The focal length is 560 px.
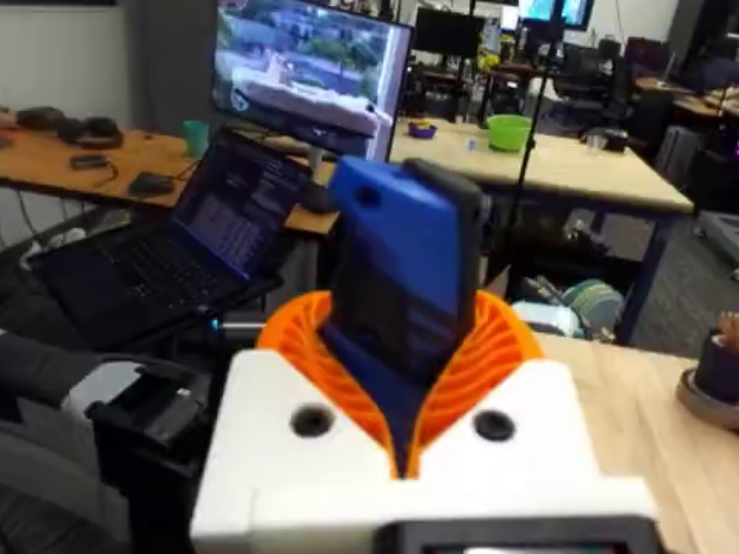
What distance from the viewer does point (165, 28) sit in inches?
124.54

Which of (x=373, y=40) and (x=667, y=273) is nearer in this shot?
(x=373, y=40)

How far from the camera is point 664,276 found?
350.7 cm

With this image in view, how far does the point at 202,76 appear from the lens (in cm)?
321.1

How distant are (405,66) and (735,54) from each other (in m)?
5.870

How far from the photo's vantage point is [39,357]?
1.325 feet

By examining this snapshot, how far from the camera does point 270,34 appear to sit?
1.576 metres

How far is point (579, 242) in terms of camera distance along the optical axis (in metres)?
2.633

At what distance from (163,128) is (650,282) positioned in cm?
279.7

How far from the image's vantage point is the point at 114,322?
833 mm

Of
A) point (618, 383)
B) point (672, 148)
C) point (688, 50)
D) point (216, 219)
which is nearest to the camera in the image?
point (618, 383)

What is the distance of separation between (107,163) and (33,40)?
1.320 m

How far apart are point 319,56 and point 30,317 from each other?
171.1cm

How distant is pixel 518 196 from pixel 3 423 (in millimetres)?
2024

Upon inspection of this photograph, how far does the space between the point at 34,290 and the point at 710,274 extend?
3873mm

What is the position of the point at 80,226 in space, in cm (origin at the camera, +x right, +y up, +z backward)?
(-156.5, 27.3, -309.6)

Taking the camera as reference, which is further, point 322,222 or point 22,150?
point 22,150

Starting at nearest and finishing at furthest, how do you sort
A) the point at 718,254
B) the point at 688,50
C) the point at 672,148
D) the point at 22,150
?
the point at 22,150 → the point at 718,254 → the point at 672,148 → the point at 688,50

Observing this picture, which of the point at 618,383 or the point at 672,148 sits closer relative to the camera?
the point at 618,383

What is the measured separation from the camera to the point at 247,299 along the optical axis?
89.3cm

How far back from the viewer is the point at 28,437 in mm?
405

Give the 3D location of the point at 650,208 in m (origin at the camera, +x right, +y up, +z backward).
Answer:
(1.122, 0.274, -2.218)

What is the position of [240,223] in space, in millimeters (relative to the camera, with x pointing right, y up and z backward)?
(-218, 91, -964)
